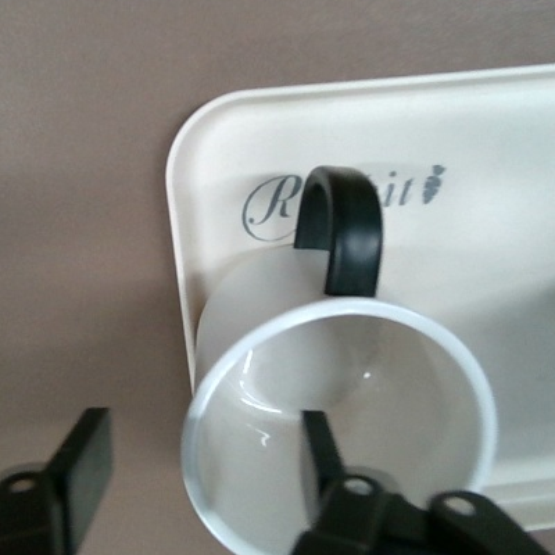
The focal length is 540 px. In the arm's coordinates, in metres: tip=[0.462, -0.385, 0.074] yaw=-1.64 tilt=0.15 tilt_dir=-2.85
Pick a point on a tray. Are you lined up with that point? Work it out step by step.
Tray: at (521, 176)
Spot straight below the gripper: (203, 454)
Offset right in the picture ≈ 0.137 m
Offset up in the picture ≈ 0.075 m
Picture right, in the arm's axes = (cos(yaw), sin(yaw)) = (cos(-1.64), sin(-1.64)) = (-0.069, -0.998)
Picture up, in the arm's axes = (-sin(yaw), cos(yaw)) = (0.998, -0.069)
Move = offset right · picture right + offset up · picture up = 0.137 · (-0.069, -0.998) + 0.075 · (0.998, -0.069) = (0.065, -0.142) m
Goal = tip + move = (0.462, -0.385) + (0.065, -0.142) = (0.527, -0.527) m
Distance to move = √(0.065² + (-0.142)²) = 0.156 m
Lined up (within 0.02 m)? 0.156 ≥ 0.02, so no
